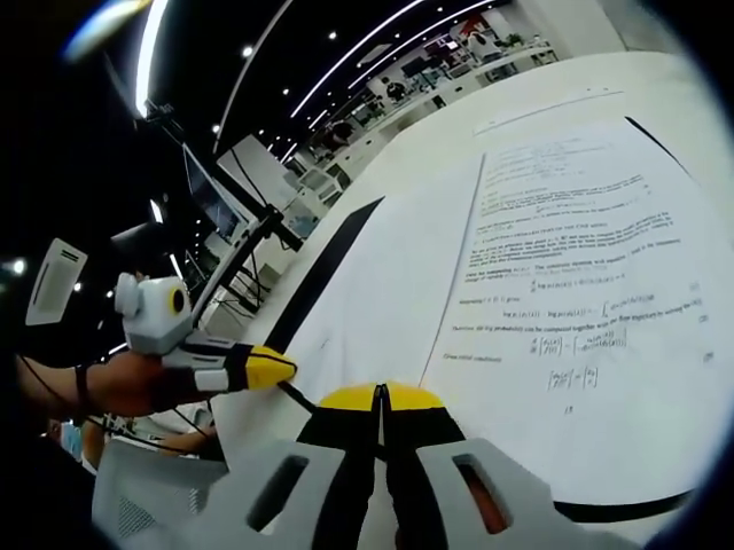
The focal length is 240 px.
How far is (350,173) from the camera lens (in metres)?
2.709

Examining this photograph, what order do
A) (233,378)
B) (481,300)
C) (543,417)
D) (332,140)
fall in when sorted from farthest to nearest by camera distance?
(332,140), (233,378), (481,300), (543,417)

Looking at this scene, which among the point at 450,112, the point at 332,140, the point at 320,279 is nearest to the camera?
the point at 320,279

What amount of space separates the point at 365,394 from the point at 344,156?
3.019 metres

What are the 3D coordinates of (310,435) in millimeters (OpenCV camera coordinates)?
(-20, 48, 62)

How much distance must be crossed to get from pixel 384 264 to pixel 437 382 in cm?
13.6

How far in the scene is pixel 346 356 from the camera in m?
0.169

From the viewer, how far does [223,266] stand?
41.1cm

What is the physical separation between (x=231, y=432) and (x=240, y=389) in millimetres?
128

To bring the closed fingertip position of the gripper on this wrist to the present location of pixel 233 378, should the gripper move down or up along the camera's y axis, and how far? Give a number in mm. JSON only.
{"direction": "down", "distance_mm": 25}

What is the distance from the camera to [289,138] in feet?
15.259

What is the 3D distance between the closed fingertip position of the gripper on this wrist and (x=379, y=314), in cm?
6.3

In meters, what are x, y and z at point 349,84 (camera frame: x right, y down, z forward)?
(-0.619, -4.579, 4.266)

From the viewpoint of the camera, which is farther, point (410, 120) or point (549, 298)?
point (410, 120)

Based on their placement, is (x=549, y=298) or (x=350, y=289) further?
(x=350, y=289)

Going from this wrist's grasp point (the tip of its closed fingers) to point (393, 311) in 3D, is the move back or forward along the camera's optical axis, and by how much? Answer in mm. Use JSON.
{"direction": "forward", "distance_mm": 43}

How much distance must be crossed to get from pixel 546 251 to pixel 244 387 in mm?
251

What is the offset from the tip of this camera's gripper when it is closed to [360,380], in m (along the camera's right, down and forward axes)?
(-0.013, 0.001, 0.017)

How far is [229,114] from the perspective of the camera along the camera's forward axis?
269.5 centimetres

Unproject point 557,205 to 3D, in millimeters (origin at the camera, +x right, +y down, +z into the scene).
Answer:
(115, -47, 116)

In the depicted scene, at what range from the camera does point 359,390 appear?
10.0 cm

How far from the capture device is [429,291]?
0.510ft

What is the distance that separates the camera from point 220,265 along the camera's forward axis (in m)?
0.426

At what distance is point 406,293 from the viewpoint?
17.1 cm

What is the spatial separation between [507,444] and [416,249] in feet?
0.535

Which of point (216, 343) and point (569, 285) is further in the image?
point (216, 343)

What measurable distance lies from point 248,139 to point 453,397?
17.981 feet
